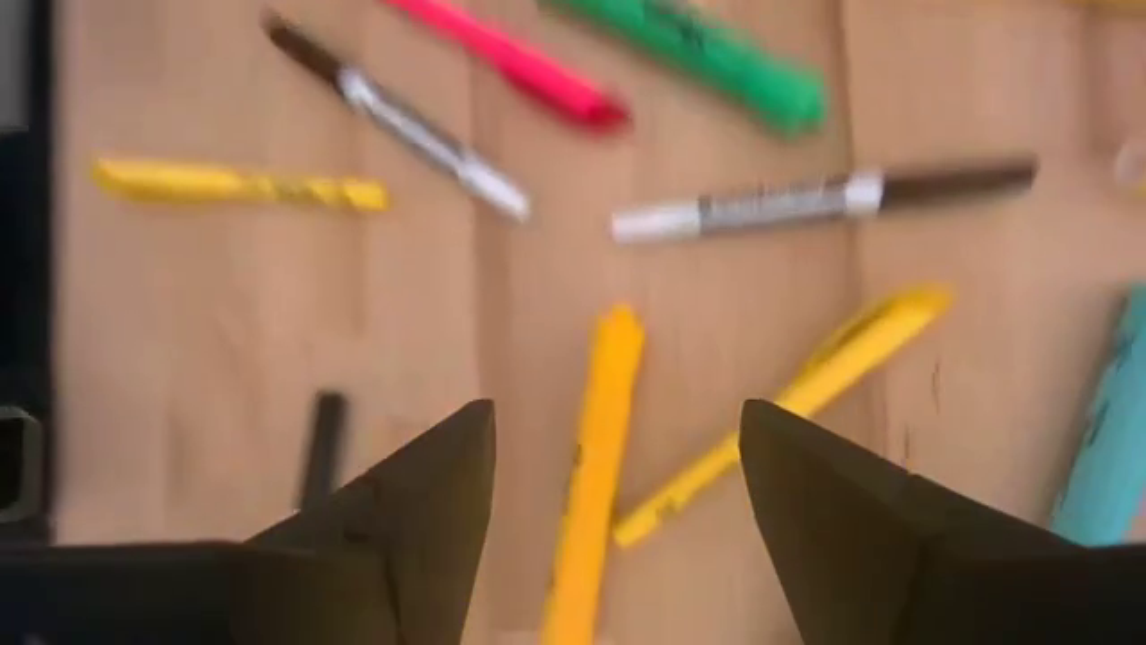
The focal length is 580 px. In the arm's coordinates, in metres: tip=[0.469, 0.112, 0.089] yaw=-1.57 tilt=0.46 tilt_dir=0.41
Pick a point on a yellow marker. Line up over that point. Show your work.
Yellow marker: pixel (600, 404)
Where the gripper would land: (651, 395)
Error right in the picture: about -0.016 m
Error up in the picture: about -0.003 m
Picture right, in the arm's axes = (cos(yaw), sin(yaw)) = (cos(-1.57), sin(-1.57)) = (0.001, -1.000)
Picture up, in the arm's axes = (-sin(yaw), cos(yaw)) = (1.000, 0.001)
Move = error right * picture right + error up * picture up = -0.016 * (0.001, -1.000) + (-0.003) * (1.000, 0.001) = (-0.003, 0.016) m
Target = tip + move = (0.469, 0.112) + (-0.003, 0.016) = (0.466, 0.128) m
Length of the move = sqrt((-0.003)^2 + 0.016^2) = 0.016 m
Lined up to begin with (within 0.02 m)? 0.016 < 0.02, so yes
